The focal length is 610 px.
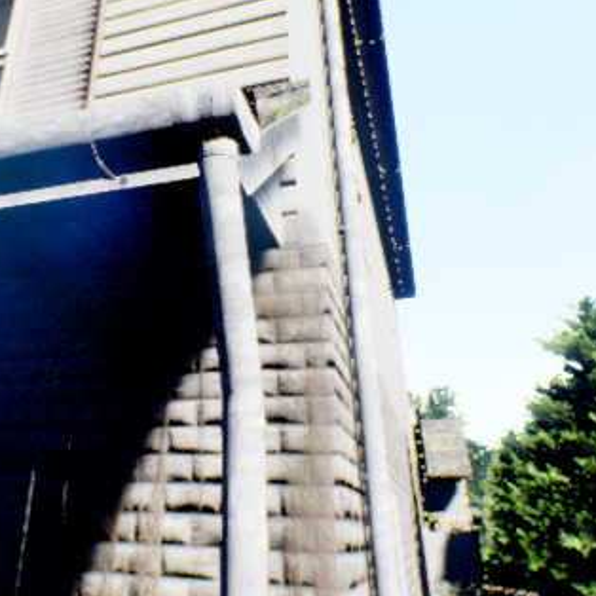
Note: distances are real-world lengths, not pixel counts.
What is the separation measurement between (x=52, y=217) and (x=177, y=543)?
4.87ft

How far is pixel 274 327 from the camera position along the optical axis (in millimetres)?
2881

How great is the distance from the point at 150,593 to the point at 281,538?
594 mm

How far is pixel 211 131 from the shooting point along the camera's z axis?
1.60m

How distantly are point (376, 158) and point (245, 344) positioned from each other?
23.4 feet

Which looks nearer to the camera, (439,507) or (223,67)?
(223,67)

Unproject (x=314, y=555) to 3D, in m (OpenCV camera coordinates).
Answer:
(0.03, 0.97, 2.57)

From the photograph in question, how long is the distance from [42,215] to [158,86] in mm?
1791

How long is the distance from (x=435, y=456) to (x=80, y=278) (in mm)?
47468

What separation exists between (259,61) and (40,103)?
1.48m

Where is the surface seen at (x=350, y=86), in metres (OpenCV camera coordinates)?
(0.58, -2.41, 6.82)

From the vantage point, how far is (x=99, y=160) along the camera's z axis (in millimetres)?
1686

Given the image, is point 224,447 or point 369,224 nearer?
point 224,447

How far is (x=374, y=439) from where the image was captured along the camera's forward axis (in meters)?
3.20

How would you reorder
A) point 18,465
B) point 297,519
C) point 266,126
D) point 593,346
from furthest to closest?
1. point 593,346
2. point 18,465
3. point 297,519
4. point 266,126

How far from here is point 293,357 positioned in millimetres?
2823

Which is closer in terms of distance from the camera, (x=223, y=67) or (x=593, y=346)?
(x=223, y=67)

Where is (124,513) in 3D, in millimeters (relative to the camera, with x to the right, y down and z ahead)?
(-778, 934, 2742)

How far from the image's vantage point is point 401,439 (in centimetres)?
829

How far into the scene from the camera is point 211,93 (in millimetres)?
1581

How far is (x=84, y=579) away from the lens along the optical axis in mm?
2686

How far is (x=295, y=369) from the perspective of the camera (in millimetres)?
2806

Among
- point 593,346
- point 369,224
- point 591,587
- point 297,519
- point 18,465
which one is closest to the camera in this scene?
point 297,519
